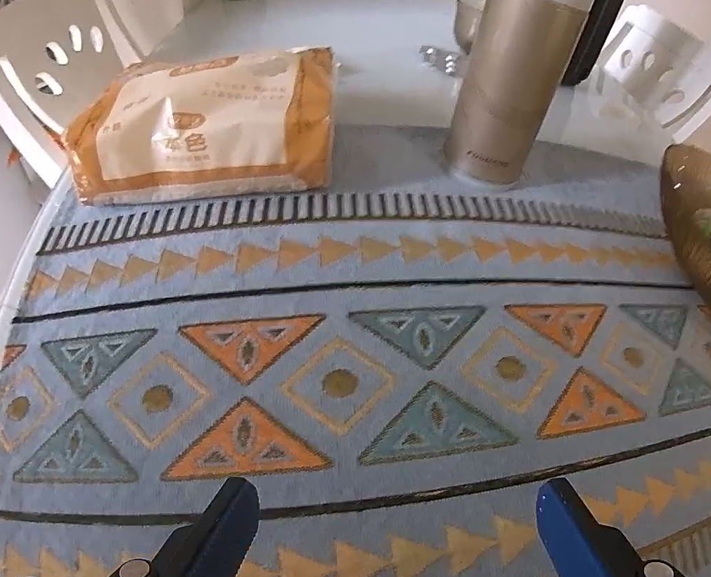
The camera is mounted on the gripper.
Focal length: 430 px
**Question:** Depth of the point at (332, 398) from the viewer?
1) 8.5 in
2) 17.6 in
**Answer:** 1) 8.5 in

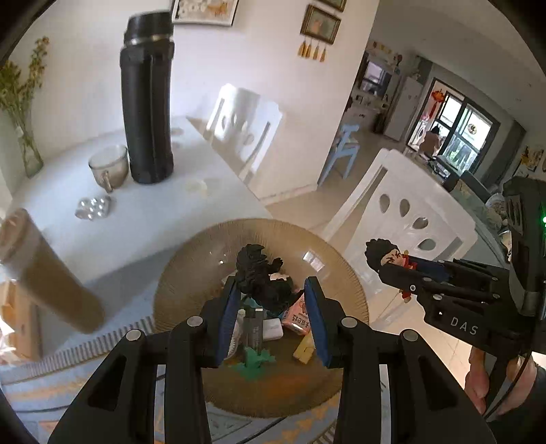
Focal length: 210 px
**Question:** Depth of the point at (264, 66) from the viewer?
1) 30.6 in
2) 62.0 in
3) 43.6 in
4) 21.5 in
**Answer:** 1) 30.6 in

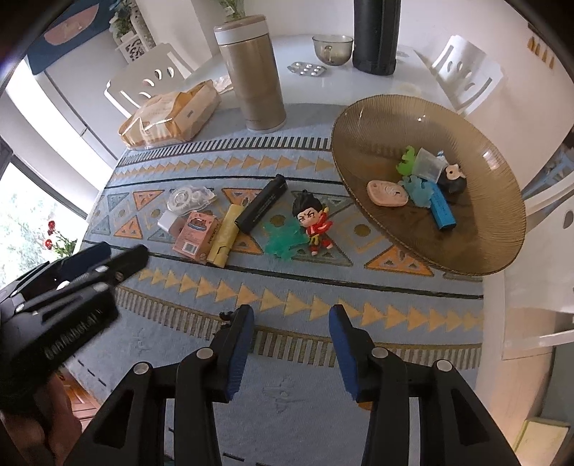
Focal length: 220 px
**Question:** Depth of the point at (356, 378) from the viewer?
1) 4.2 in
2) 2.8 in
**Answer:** 2) 2.8 in

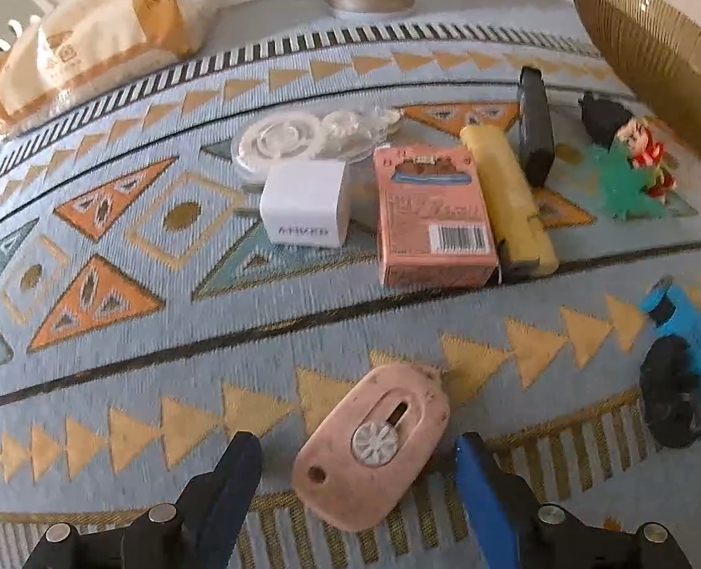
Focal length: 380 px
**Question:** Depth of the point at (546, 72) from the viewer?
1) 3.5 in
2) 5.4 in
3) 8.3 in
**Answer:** 3) 8.3 in

